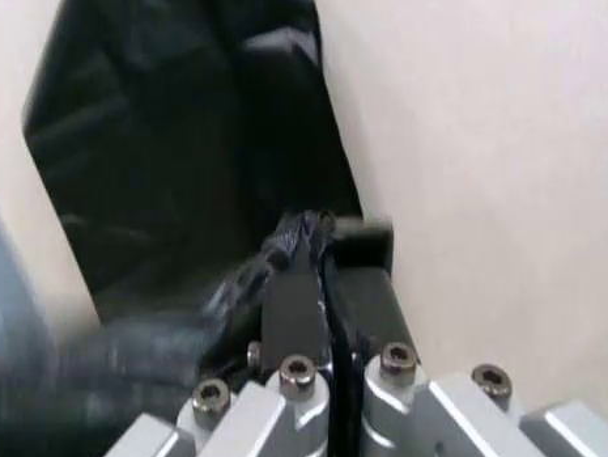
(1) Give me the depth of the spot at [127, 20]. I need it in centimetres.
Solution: 36.6 cm.
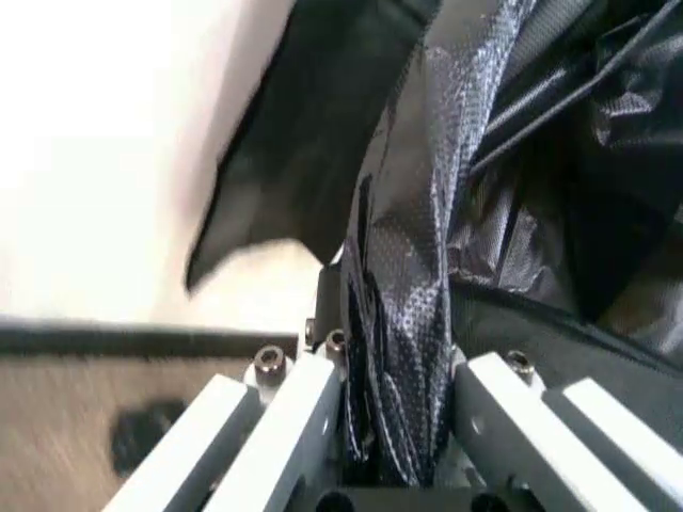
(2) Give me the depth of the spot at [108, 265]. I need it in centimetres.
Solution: 34.7 cm.
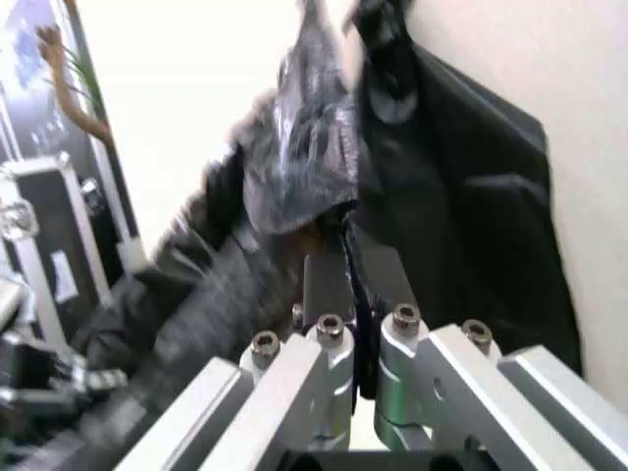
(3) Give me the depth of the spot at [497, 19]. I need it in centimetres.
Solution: 30.9 cm.
